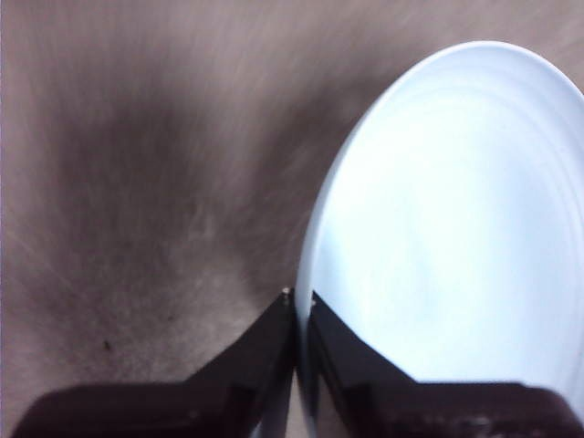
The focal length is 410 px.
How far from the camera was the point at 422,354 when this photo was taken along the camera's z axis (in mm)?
176

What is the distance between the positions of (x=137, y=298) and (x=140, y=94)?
0.11m

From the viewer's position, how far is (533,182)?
0.21 m

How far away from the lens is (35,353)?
184 millimetres

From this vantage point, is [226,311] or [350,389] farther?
[226,311]

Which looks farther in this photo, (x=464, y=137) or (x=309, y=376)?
(x=464, y=137)

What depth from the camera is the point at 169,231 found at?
20.8 cm

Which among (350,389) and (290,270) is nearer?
(350,389)

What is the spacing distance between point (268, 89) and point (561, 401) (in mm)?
214

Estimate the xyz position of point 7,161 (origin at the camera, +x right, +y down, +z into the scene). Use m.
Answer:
(-0.137, -0.027, 0.196)

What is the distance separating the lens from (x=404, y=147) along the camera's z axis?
0.17m

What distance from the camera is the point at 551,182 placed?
0.699ft

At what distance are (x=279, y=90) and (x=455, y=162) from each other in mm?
108

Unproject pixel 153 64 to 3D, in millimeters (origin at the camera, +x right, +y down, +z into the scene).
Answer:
(-78, -84, 225)

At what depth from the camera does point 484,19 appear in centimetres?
29.5

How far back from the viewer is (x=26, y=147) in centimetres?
20.0

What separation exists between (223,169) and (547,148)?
0.540 ft
